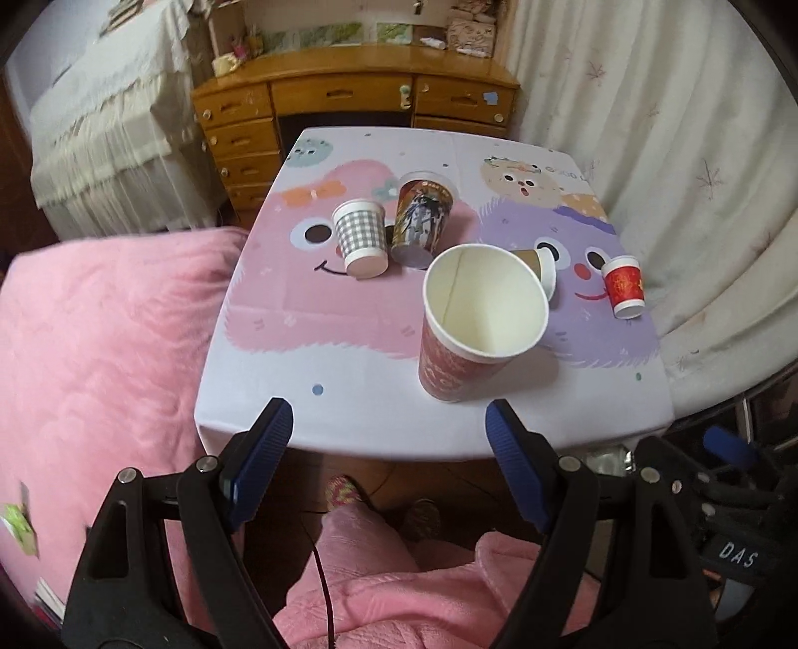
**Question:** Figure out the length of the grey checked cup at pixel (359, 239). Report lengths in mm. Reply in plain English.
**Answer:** The actual length of the grey checked cup at pixel (359, 239) is close to 106 mm.

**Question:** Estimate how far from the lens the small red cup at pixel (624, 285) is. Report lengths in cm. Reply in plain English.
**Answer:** From where the picture was taken, the small red cup at pixel (624, 285) is about 36.4 cm away.

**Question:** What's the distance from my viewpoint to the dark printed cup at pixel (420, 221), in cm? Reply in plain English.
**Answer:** The dark printed cup at pixel (420, 221) lies at roughly 37.8 cm from the camera.

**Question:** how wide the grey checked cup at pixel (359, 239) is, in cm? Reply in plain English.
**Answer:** Measured across, the grey checked cup at pixel (359, 239) comes to 6.2 cm.

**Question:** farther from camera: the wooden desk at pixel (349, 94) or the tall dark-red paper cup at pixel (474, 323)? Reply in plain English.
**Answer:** From the camera's viewpoint, the farther of the wooden desk at pixel (349, 94) and the tall dark-red paper cup at pixel (474, 323) is the wooden desk.

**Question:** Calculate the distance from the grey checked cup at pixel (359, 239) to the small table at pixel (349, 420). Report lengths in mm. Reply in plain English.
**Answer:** distance from the grey checked cup at pixel (359, 239) to the small table at pixel (349, 420) is roughly 215 mm

